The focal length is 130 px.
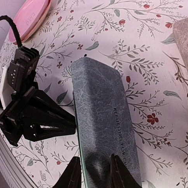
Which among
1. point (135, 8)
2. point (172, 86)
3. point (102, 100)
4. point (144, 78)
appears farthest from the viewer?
point (135, 8)

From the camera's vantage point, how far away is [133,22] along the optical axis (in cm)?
18.7

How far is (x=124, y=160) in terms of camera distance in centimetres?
11.4

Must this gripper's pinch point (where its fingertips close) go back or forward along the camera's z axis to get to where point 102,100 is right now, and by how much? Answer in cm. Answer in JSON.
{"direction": "forward", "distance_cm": 2.4}

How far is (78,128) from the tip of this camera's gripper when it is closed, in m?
0.033

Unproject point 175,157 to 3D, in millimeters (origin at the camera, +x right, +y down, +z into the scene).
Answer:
(98, 77, 128)

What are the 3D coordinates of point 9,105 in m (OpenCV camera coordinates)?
(-0.119, 0.016, 0.164)

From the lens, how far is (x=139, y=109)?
0.163m

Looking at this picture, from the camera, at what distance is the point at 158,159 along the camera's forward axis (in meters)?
0.138

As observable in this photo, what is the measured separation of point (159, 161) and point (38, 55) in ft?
0.639

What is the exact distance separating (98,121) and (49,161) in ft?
0.603

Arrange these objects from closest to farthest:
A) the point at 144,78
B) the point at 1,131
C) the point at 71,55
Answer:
the point at 144,78, the point at 71,55, the point at 1,131

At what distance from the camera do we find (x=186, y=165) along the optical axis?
0.387ft

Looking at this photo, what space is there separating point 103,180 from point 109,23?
0.749ft

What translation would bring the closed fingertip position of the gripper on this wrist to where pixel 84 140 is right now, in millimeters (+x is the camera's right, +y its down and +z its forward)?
(-8, -16, 6)

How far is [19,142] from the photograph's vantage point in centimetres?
28.4

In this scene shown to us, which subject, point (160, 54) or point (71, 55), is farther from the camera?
point (71, 55)

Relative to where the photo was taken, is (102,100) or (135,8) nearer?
(102,100)

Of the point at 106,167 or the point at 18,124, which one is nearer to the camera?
the point at 106,167

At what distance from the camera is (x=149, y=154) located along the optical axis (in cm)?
14.5

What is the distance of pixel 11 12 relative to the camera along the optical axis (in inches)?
20.39

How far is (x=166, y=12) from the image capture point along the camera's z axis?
161 mm

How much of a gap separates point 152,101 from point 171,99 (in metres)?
0.024

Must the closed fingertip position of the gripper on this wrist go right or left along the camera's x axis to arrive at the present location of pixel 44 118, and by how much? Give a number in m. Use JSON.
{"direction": "left", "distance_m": 0.070}

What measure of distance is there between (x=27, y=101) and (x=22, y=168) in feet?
0.709

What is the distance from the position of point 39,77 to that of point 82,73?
0.198m

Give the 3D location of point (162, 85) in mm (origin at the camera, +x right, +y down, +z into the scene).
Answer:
(86, -11, 153)
